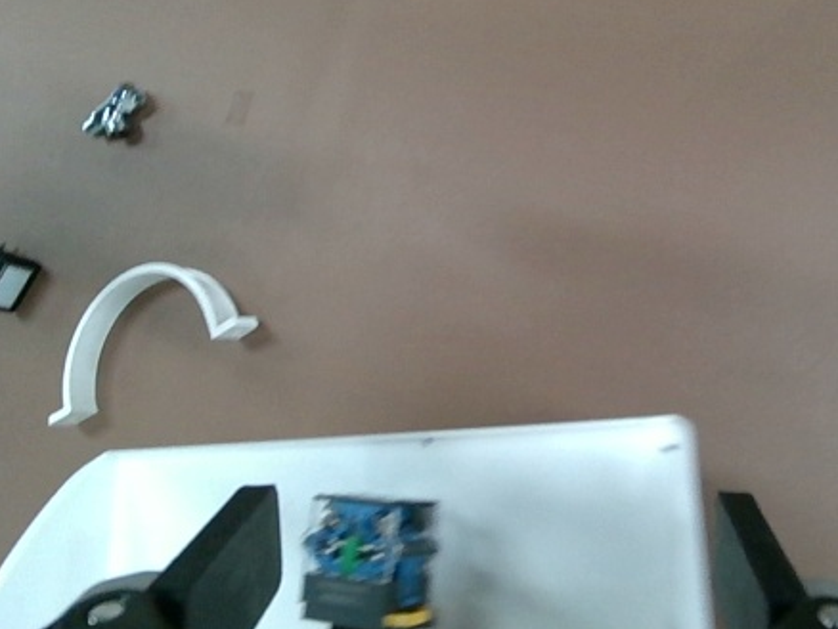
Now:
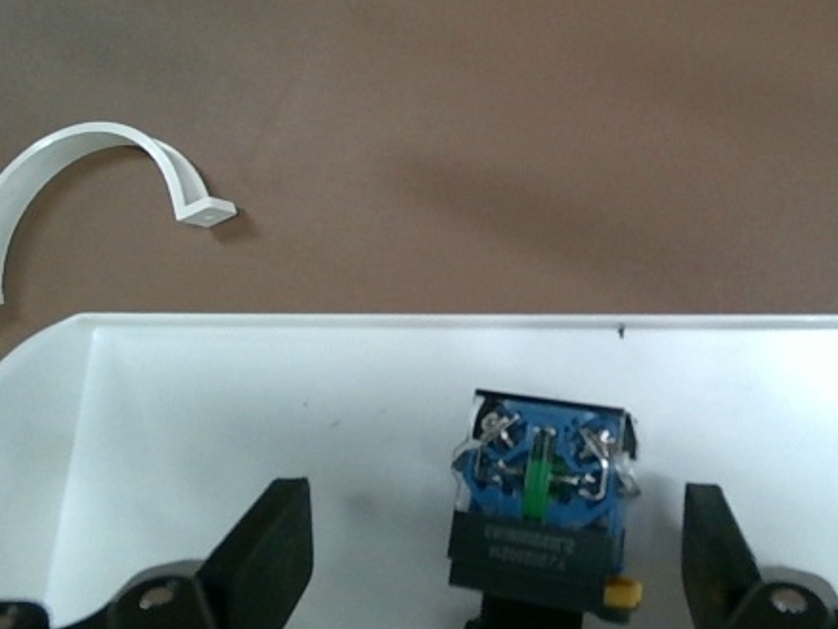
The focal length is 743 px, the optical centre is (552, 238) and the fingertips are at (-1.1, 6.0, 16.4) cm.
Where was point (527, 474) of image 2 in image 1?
[344, 547]
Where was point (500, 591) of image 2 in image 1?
[336, 621]
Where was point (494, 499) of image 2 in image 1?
[326, 564]
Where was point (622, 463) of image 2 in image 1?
[403, 535]
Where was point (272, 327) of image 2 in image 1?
[225, 456]
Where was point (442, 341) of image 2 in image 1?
[323, 455]
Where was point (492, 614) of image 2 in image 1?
out of view
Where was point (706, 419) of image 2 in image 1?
[479, 497]
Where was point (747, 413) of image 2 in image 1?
[504, 492]
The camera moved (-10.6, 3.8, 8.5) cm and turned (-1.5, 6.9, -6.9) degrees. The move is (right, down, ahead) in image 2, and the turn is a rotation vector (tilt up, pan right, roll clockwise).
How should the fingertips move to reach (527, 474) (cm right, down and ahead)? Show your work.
Match in image 1: (344, 547)
Lens distortion: small
Without the rotation = (344, 547) rotated by (1.5, -6.9, 6.9) degrees = (210, 504)
Parallax in x = 210 − 527 = -317 px
Pixels from centre = 210 − 552 = -342 px
Depth = (focal length × move right − pixels from centre × move ahead) / parallax = (743 × (-10.6) − (-342) × 8.5) / (-317) = (-7875.8 − (-2907)) / (-317) = -4968.8 / (-317) = 15.7 cm
Right of the camera = (x − centre x) × depth / focal length = (527 − 552) × 15.7 / 743 = -0.5 cm
Down from the camera = (y − centre y) × depth / focal length = (474 − 238) × 15.7 / 743 = 5.0 cm
Offset = (right, down, depth) − fingertips = (-0.5, 5.0, 15.7) − (-1.1, 6.0, 16.4) = (0.6, -1.0, -0.7) cm
Is that point where the fingertips would close? maybe
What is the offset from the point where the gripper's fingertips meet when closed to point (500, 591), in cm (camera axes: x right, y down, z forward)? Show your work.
Match in image 1: (336, 621)
Lens distortion: small
Without the rotation = (336, 621) rotated by (1.5, -6.9, 6.9) degrees = (193, 579)
Parallax in x = 193 − 500 = -307 px
Pixels from centre = 193 − 552 = -359 px
Depth = (focal length × move right − pixels from centre × move ahead) / parallax = (743 × (-10.6) − (-359) × 8.5) / (-307) = (-7875.8 − (-3051.5)) / (-307) = -4824.3 / (-307) = 15.7 cm
Right of the camera = (x − centre x) × depth / focal length = (500 − 552) × 15.7 / 743 = -1.1 cm
Down from the camera = (y − centre y) × depth / focal length = (591 − 238) × 15.7 / 743 = 7.5 cm
Offset = (right, down, depth) − fingertips = (-1.1, 7.5, 15.7) − (-1.1, 6.0, 16.4) = (0.0, 1.5, -0.7) cm
Is that point where the fingertips would close? maybe
